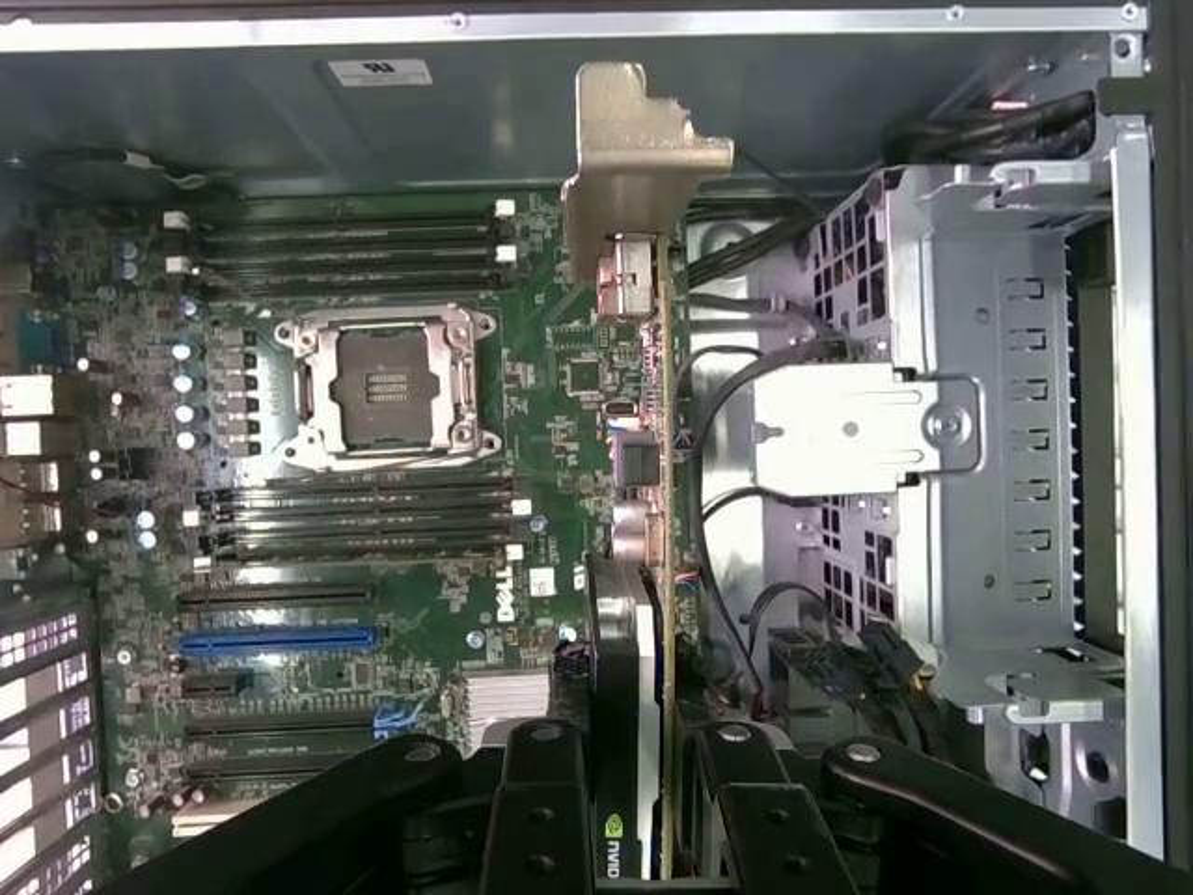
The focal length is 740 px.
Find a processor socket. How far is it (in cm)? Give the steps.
Position in the image: (383, 373)
Endpoints: (296, 392), (477, 384)
Apparent span = sqrt((477 - 296)^2 + (392 - 384)^2) = 181 px
Physical span ≈ 8.4 cm
Depth = focal length * physical span / apparent span = 740 * 8.4 / 181 = 34.3 cm
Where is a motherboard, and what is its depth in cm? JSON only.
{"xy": [345, 493], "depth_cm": 34.2}
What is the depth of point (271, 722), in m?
0.35
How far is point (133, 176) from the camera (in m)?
0.31
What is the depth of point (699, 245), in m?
0.36
